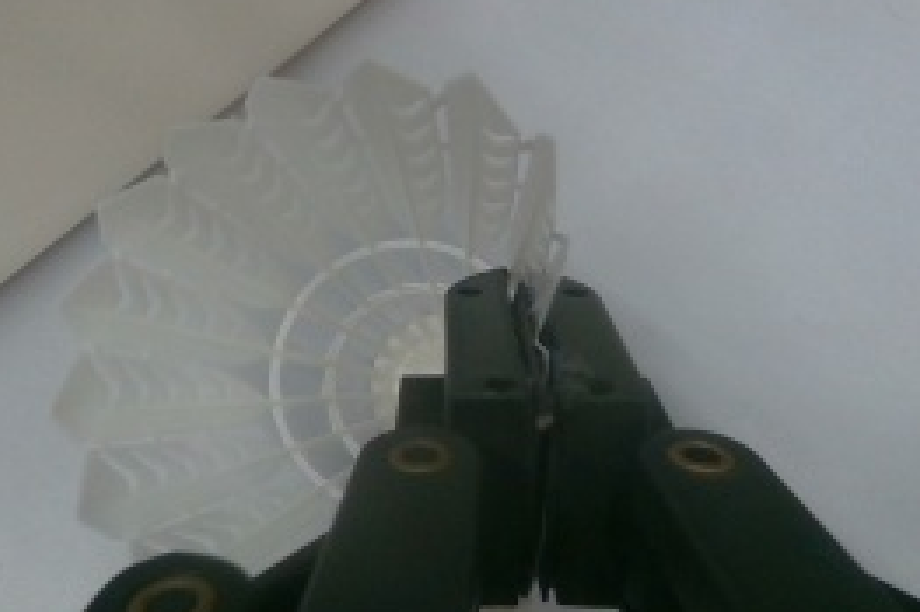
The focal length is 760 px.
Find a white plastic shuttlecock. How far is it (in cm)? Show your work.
Location: (334, 201)
Edge pixels: (81, 500), (484, 92)
Apparent size = sqrt((484 - 81)^2 + (500 - 92)^2) = 573 px
Physical size: about 10.7 cm
Distance = focal length * physical size / apparent size = 760 * 10.7 / 573 = 14.2 cm
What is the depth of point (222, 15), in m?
0.150
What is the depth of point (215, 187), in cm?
14.1
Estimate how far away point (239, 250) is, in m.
0.145
